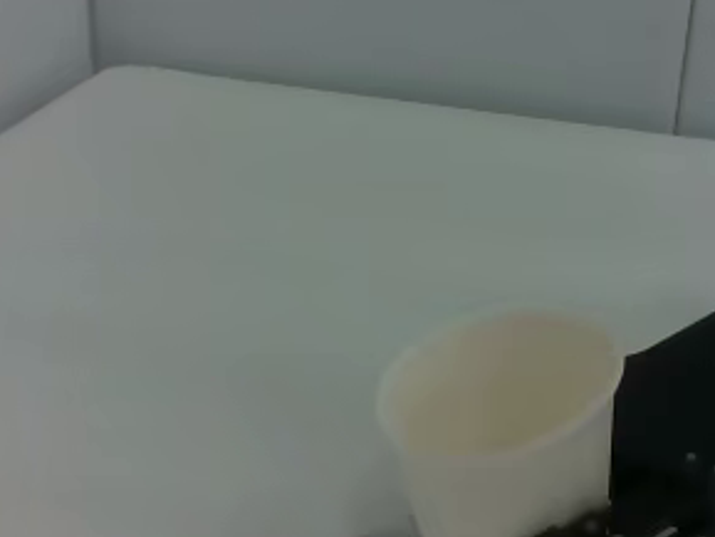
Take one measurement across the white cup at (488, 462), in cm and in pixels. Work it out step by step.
Real span ~ 6.5 cm
Edges: (396, 452), (608, 477)
Apparent span = sqrt((608 - 396)**2 + (477 - 452)**2) = 213 px
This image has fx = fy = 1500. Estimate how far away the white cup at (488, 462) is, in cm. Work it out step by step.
Depth = focal length * real span / apparent span = 1500 * 6.5 / 213 = 45.8 cm
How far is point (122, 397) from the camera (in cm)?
60.6
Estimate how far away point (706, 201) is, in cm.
84.3
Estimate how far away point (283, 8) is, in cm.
96.7
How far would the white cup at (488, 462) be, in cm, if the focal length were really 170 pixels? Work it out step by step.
Depth = focal length * real span / apparent span = 170 * 6.5 / 213 = 5.2 cm
